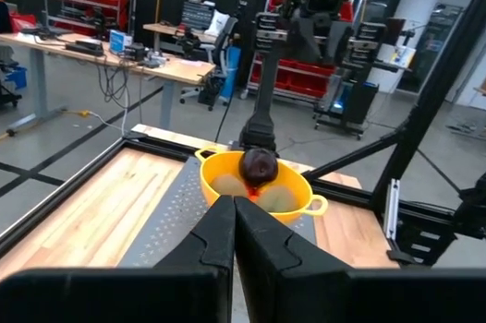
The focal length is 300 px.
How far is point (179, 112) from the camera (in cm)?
359.5
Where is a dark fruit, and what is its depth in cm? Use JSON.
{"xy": [258, 162], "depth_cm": 42.3}
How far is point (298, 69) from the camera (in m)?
4.476
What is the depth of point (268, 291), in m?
0.067
